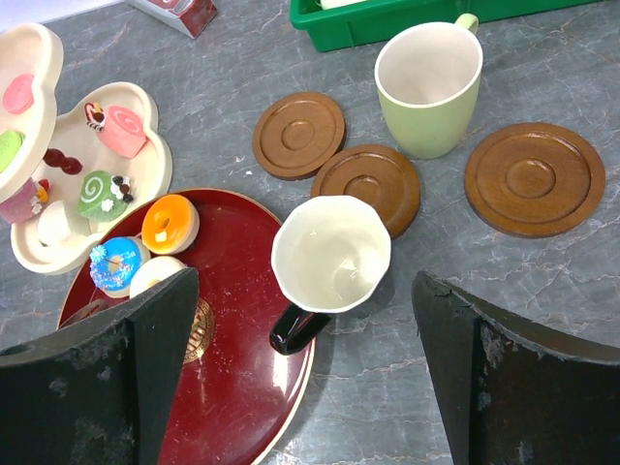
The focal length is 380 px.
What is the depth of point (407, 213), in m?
0.355
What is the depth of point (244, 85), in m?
0.488
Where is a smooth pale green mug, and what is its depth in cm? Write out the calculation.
Position in the image: (429, 67)
Opposite edges: (421, 24), (448, 151)
Apparent span = sqrt((448 - 421)**2 + (151 - 24)**2) = 130 px
Actual span ~ 11.2 cm
Distance from the camera = focal length * actual span / apparent span = 380 * 11.2 / 130 = 32.7 cm
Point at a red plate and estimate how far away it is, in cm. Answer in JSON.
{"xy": [239, 392], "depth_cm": 35.6}
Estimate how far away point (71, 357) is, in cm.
7.1
